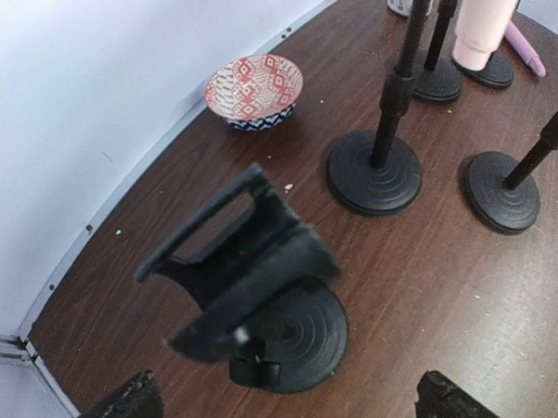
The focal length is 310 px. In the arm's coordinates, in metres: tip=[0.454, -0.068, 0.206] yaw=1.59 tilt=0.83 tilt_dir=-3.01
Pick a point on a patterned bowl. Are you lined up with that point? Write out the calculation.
Patterned bowl: at (254, 90)
Spot straight below the gripper: (313, 371)
Offset right in the image ≈ -0.069 m
Offset up in the image ≈ 0.337 m
Image right, in the arm's axes = (cos(yaw), sin(yaw)) = (cos(1.59), sin(1.59)) = (-0.019, 1.000)
Image up, in the arm's axes = (-sin(yaw), cos(yaw)) = (-1.000, -0.019)
Move = offset right · image right + offset up · image up = -0.069 · (-0.019, 1.000) + 0.337 · (-1.000, -0.019) = (-0.336, -0.075) m
New position = tip + move = (0.454, -0.068) + (-0.336, -0.075) = (0.118, -0.143) m
Length of the move = √((-0.336)² + (-0.075)²) = 0.344 m
Lined up (within 0.02 m)? 0.344 ≥ 0.02, so no
